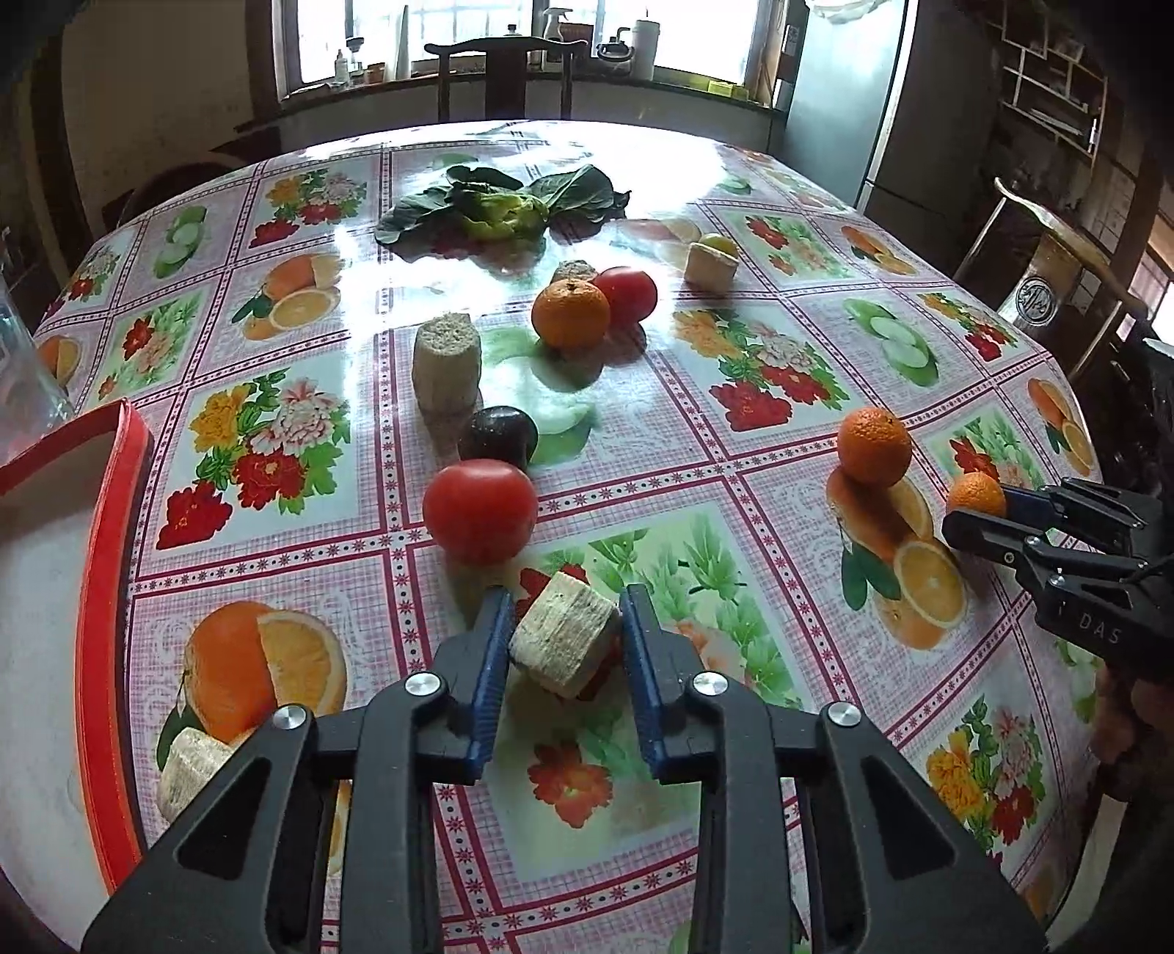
Before I pick it up, is the orange near 572,312 wider than 14 mm? (yes/no)
Yes.
